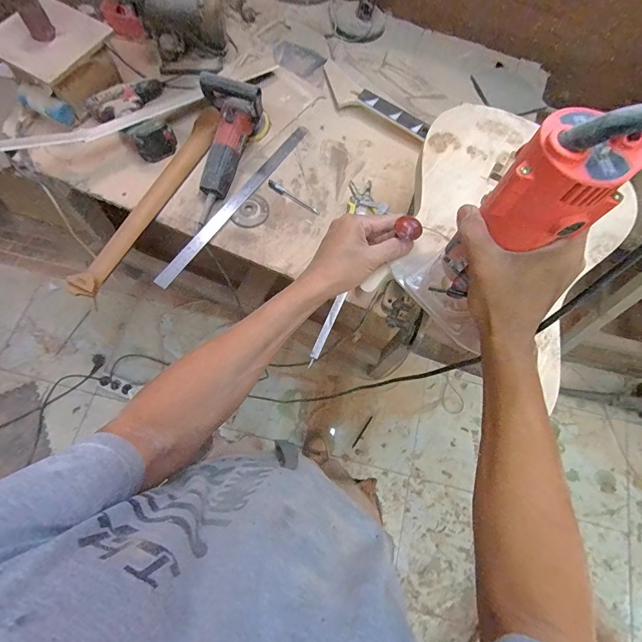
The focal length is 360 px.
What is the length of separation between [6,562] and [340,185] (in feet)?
2.706

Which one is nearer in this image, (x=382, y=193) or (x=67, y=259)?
(x=382, y=193)

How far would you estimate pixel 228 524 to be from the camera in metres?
0.320

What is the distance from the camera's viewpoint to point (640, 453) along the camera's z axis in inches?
53.22

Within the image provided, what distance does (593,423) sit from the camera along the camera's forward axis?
1393 mm

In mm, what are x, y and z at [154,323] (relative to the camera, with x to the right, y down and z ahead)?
(-656, 12, 1442)

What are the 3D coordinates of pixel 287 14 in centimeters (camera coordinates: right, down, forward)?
(-9.2, -84.6, 100.7)

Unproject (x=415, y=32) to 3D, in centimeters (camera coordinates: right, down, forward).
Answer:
(26.5, -81.0, 102.6)

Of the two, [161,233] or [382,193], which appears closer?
[382,193]

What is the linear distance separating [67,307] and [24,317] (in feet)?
0.493

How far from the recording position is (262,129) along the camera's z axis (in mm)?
879

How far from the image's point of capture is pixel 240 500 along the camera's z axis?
1.190 feet

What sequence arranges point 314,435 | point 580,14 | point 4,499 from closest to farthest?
point 4,499 → point 580,14 → point 314,435

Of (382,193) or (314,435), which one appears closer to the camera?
(382,193)

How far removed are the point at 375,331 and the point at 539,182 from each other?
113.3 cm

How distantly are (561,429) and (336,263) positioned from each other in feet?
4.628

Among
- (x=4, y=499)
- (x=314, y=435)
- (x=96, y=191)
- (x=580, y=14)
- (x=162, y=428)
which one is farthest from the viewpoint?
(x=314, y=435)

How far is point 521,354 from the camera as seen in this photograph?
0.308 metres

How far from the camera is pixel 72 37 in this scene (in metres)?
0.796

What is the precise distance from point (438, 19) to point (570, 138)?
1.090 meters

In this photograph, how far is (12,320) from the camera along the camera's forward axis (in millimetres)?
1404

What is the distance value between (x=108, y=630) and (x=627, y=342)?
1835mm

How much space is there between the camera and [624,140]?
9.03 inches
